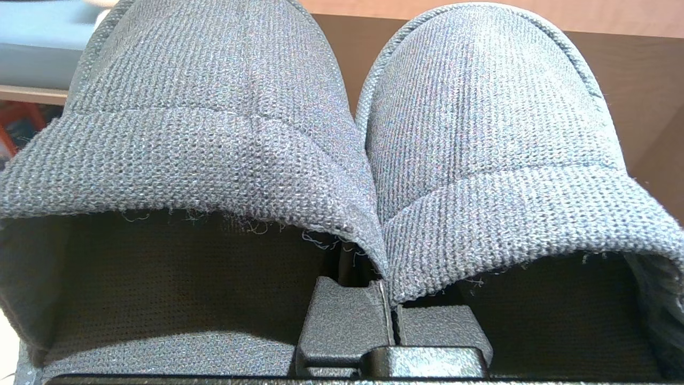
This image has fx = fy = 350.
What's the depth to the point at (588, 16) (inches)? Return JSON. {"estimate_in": 17.7}
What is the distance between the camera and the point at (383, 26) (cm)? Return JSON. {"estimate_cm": 50.7}
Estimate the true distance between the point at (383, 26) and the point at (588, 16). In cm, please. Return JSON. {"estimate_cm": 27.1}
